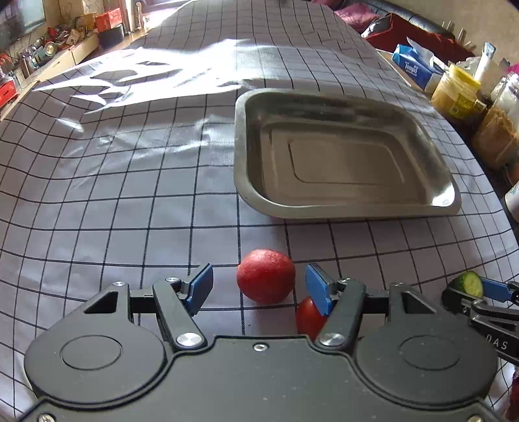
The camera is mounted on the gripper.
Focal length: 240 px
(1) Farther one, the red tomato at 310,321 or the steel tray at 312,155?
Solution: the steel tray
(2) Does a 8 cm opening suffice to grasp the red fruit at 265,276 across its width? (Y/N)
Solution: Y
